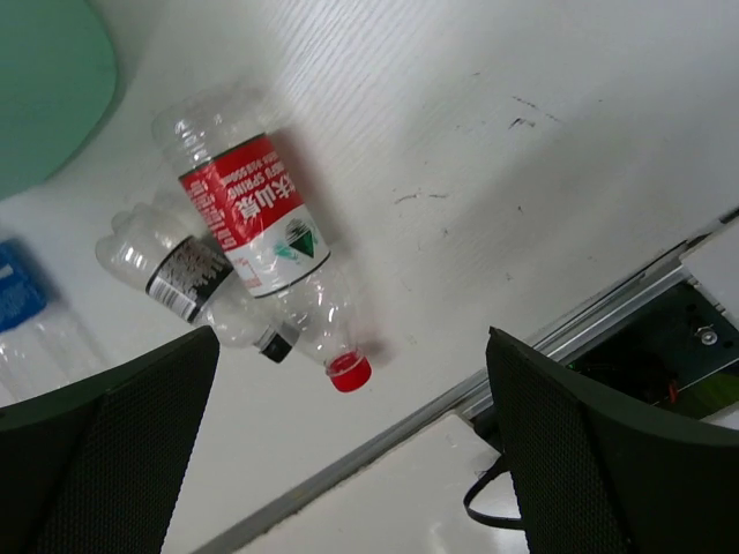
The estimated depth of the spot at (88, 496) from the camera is 8.2 centimetres.
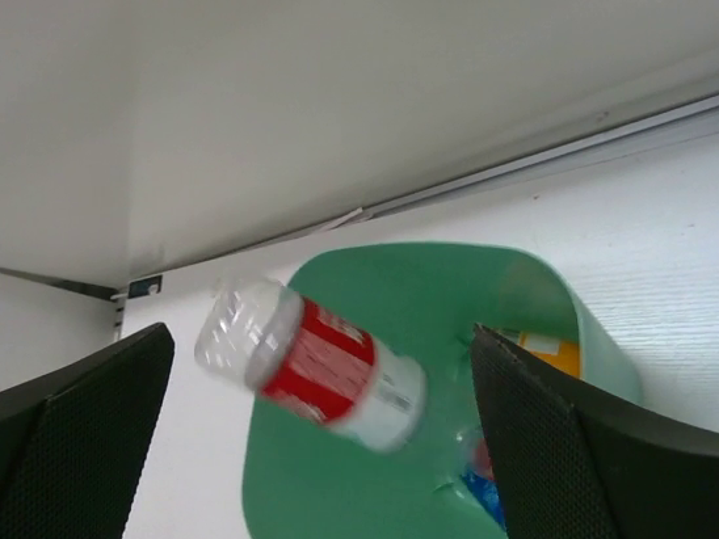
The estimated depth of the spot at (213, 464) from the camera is 72.0 centimetres.
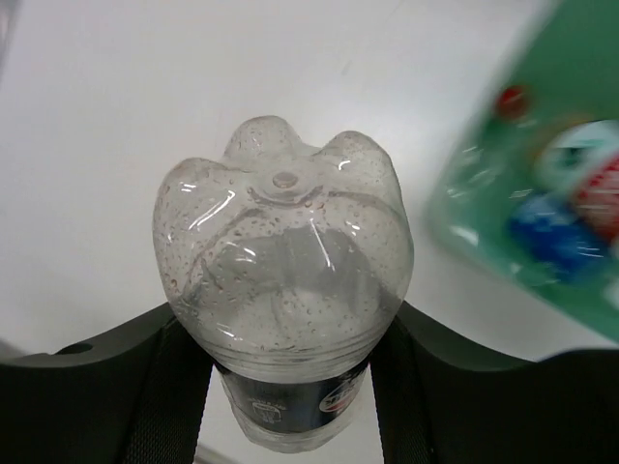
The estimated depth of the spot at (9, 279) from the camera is 58.4 centimetres.
